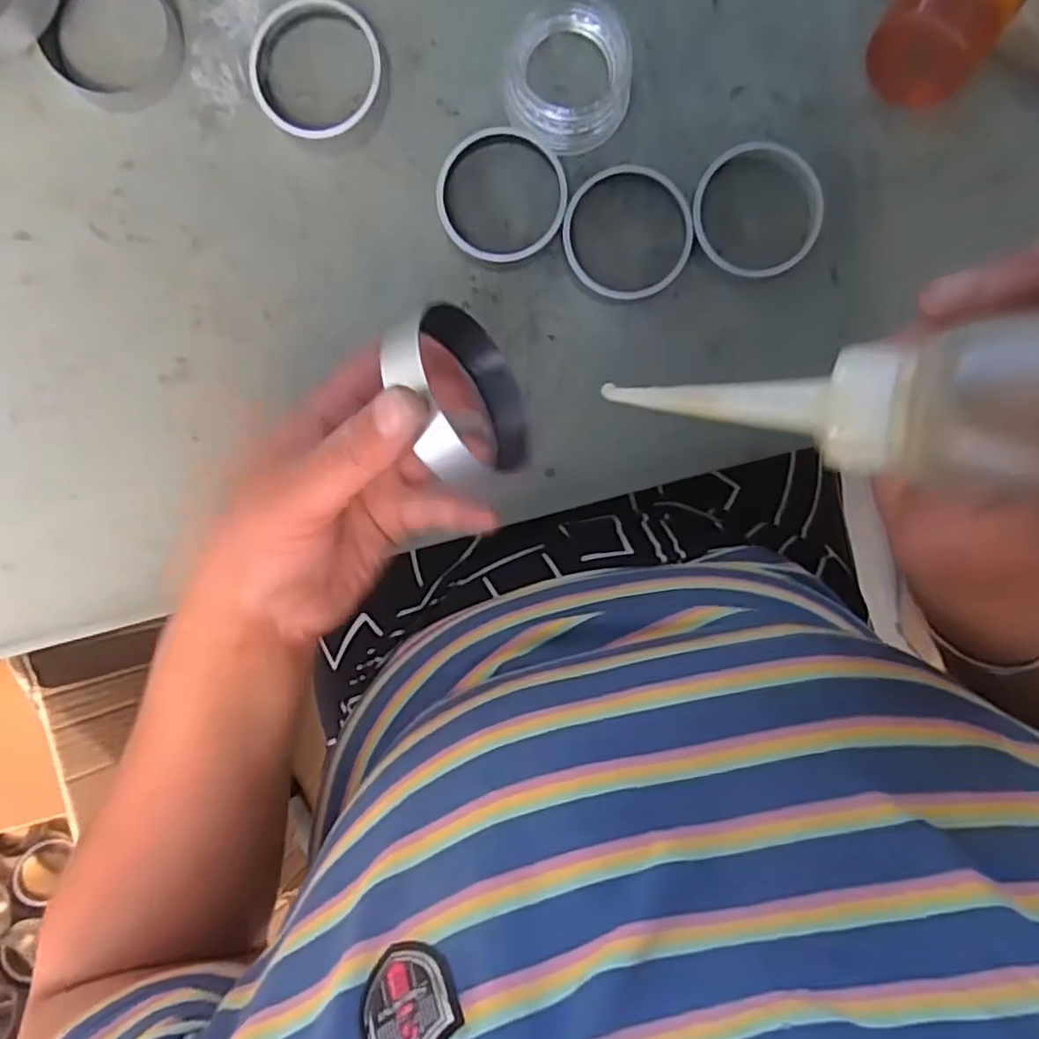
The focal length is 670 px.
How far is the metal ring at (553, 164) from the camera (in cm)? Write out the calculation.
Edges: (501, 126), (501, 265)
Actual size ≈ 7.5 cm
Apparent size = 265 − 126 = 139 px
Distance from the camera = focal length × actual size / apparent size = 670 × 7.5 / 139 = 36.2 cm
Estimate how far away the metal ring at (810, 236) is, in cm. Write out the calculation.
Edges: (757, 140), (757, 280)
Actual size ≈ 7.5 cm
Apparent size = 280 − 140 = 140 px
Distance from the camera = focal length × actual size / apparent size = 670 × 7.5 / 140 = 35.9 cm
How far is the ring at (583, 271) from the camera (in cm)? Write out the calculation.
Edges: (627, 164), (627, 303)
Actual size ≈ 7.6 cm
Apparent size = 303 − 164 = 139 px
Distance from the camera = focal length × actual size / apparent size = 670 × 7.6 / 139 = 36.6 cm
